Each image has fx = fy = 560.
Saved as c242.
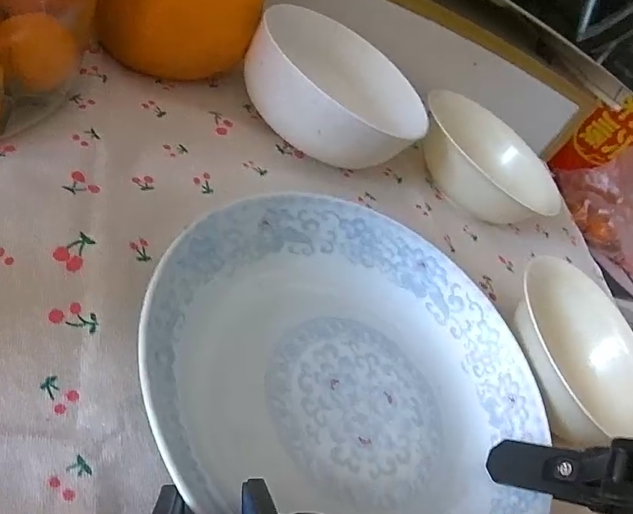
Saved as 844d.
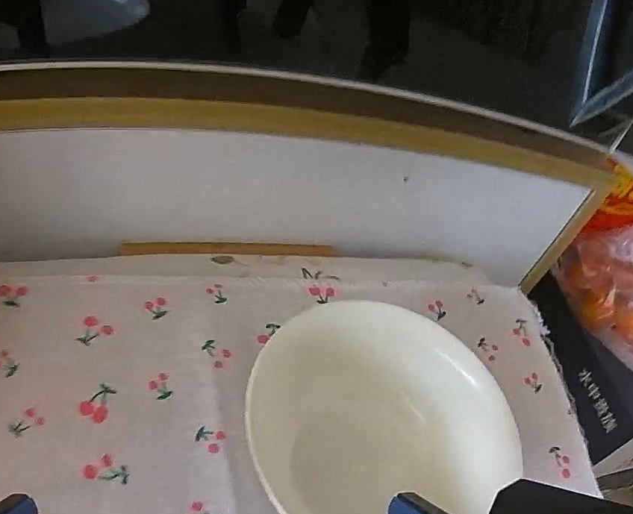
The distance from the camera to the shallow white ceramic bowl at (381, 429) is 23.9 cm.
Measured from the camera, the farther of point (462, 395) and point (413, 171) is point (413, 171).
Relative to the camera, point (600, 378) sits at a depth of 47.0 cm.
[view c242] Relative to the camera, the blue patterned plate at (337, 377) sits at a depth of 21.4 cm.
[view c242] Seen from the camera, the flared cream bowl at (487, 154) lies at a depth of 40.6 cm.
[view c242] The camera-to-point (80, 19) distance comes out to 22.9 cm.
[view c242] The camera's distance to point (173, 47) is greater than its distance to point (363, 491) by 8.8 cm.
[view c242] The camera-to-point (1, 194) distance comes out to 19.4 cm.
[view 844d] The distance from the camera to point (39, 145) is 22.2 cm.
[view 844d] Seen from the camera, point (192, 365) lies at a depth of 23.4 cm.
